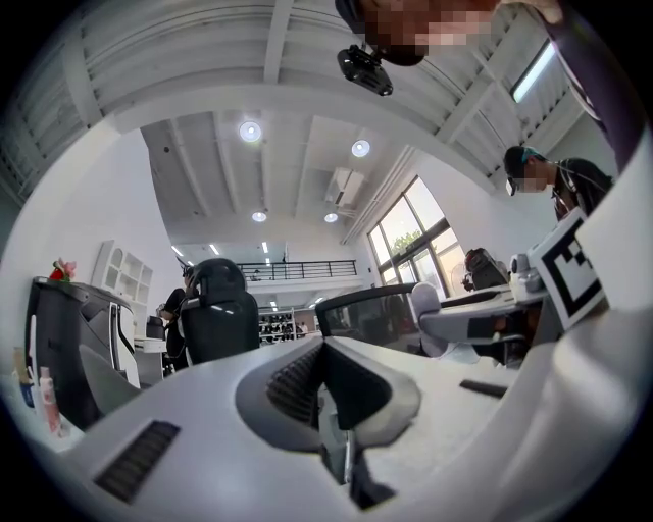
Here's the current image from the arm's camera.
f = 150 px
**How far into the scene is the spot at x=287, y=255, counting from the camera in m? Return JSON.**
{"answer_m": 6.22}

**Ranking the spot at x=447, y=231 and the spot at x=385, y=123 by distance from the camera, which comes out farther? Return JSON.**
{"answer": "spot at x=447, y=231"}

**In this picture, how far from the camera is the spot at x=287, y=313 in m? Return JSON.**
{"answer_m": 5.60}

**Next, the distance between the spot at x=453, y=155 and the spot at x=447, y=231. (Unit: m) Return JSON.**
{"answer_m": 2.60}

**Could you estimate how far the spot at x=245, y=141 is from the camera in m? Return JSON.**
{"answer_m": 3.65}

